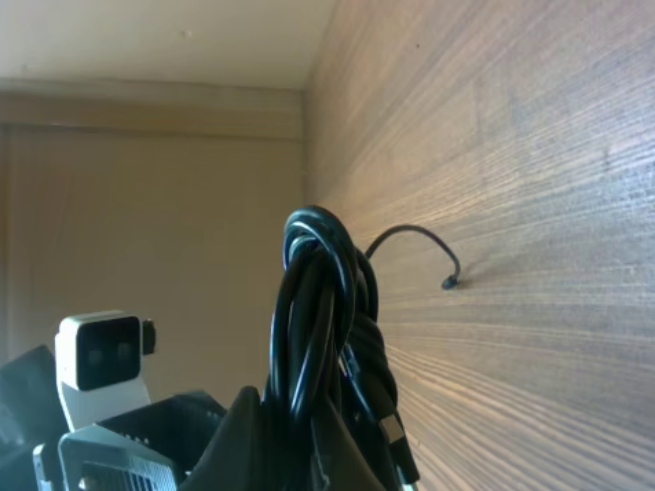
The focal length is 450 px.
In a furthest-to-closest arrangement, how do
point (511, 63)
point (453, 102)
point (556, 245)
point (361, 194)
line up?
point (361, 194) → point (453, 102) → point (511, 63) → point (556, 245)

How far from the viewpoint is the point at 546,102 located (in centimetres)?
27.6

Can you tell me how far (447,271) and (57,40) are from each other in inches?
30.40

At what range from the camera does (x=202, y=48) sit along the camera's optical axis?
788 millimetres

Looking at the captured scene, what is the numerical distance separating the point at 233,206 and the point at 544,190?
71.1 cm

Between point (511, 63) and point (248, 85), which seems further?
point (248, 85)

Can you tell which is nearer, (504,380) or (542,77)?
(542,77)

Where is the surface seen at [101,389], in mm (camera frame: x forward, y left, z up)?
(247, 132, -84)

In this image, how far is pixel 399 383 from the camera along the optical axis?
1.585 feet

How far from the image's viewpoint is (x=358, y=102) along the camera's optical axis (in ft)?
1.99

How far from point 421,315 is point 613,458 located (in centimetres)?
20.9

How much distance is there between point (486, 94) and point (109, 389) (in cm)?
32.2

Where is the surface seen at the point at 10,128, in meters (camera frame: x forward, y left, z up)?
(0.847, 0.646, 0.239)

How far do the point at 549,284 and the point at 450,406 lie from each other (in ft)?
0.52

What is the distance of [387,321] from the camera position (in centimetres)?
51.6

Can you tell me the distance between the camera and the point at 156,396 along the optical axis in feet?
2.79

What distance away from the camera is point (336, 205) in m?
0.71

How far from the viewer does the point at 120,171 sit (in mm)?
876

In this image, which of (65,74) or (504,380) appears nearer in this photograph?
(504,380)

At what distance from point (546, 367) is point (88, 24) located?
2.648 feet

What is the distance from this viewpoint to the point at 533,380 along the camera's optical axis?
0.946 ft

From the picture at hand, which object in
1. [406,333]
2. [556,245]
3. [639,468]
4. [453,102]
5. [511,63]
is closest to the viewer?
[639,468]

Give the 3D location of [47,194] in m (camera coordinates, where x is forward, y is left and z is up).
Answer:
(0.850, 0.566, 0.103)
